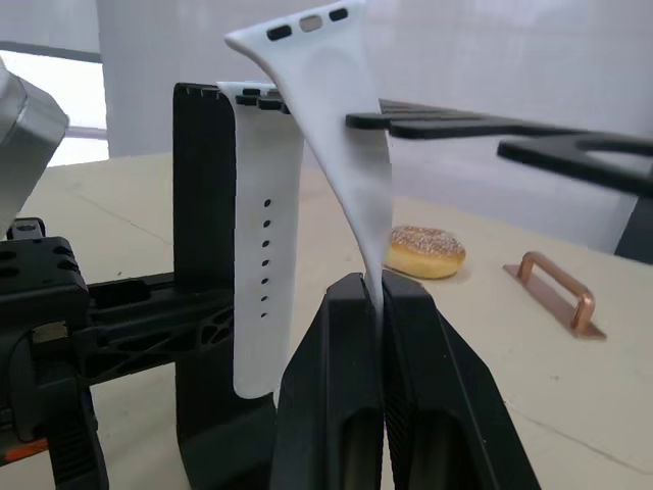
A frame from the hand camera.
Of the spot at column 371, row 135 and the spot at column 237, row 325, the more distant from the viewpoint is the spot at column 237, row 325.
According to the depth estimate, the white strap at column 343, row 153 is 3 inches from the camera.
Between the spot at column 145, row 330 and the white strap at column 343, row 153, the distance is 4 inches.
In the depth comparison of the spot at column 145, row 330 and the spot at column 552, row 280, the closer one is the spot at column 145, row 330.
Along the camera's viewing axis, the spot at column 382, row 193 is 3 inches out.
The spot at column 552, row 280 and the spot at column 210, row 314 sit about 16 inches from each other.
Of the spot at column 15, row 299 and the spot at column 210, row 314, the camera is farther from the spot at column 210, row 314.
